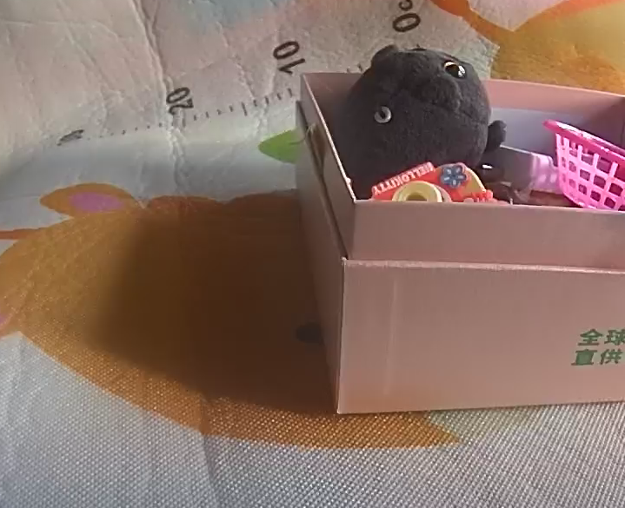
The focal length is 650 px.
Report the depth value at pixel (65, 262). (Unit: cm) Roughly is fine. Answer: roughly 27cm
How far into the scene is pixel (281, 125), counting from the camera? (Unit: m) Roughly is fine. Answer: roughly 0.50m
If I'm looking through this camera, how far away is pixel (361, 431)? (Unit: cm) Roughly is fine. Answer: roughly 19cm
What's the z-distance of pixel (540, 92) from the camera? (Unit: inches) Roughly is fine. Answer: roughly 13in
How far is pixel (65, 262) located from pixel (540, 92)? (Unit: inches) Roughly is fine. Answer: roughly 10in
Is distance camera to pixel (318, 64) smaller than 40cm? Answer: no
